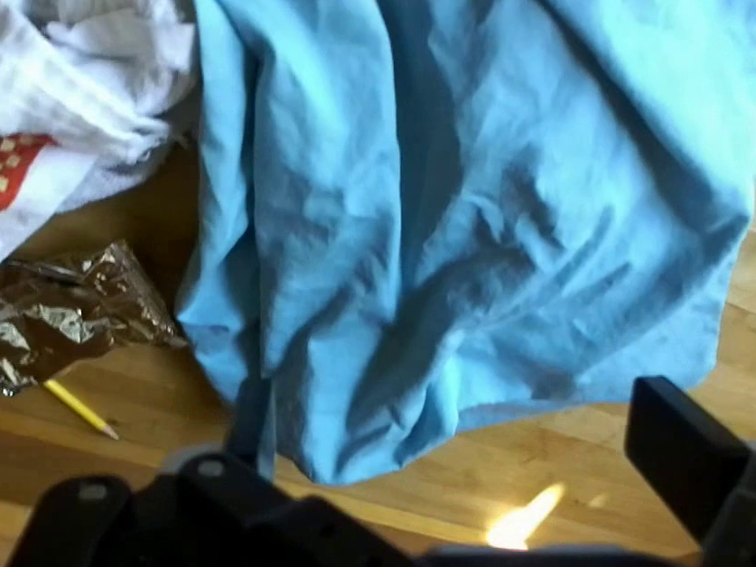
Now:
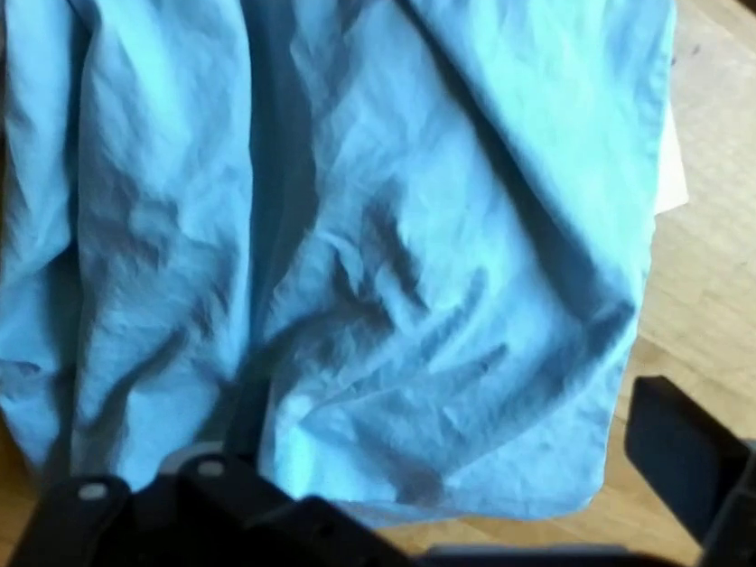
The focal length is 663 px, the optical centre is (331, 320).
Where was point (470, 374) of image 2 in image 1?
[596, 290]
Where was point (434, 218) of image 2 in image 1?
[567, 170]
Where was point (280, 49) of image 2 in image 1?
[417, 42]
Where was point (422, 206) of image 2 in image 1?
[555, 162]
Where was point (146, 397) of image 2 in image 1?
[323, 343]
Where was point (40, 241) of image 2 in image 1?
[229, 233]
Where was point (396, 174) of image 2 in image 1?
[532, 141]
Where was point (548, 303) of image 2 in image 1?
[666, 222]
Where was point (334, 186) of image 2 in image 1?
[477, 157]
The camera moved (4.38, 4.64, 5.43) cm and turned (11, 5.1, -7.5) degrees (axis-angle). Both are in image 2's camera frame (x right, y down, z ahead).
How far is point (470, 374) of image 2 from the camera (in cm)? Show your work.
Match in image 1: (596, 290)
Lens distortion: small
Corrected for the turn = (596, 290) rotated by (-11, -5.1, 7.5) degrees = (526, 447)
Shift in y = 447 - 374 = 73 px
Pixels from centre = 447 - 320 = 127 px
Depth = (focal length * move down - pixels from centre * move ahead) / shift = (663 * 4.64 - 127 * 5.43) / 73 = (3076.32 - 689.61) / 73 = 2386.71 / 73 = 32.7 cm
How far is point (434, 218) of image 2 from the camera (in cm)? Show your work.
Match in image 1: (567, 170)
Lens distortion: small
Corrected for the turn = (567, 170) rotated by (-11, -5.1, 7.5) degrees = (507, 328)
Shift in y = 328 - 218 = 110 px
Pixels from centre = 328 - 320 = 8 px
Depth = (focal length * move down - pixels from centre * move ahead) / shift = (663 * 4.64 - 8 * 5.43) / 110 = (3076.32 - 43.44) / 110 = 3032.88 / 110 = 27.6 cm
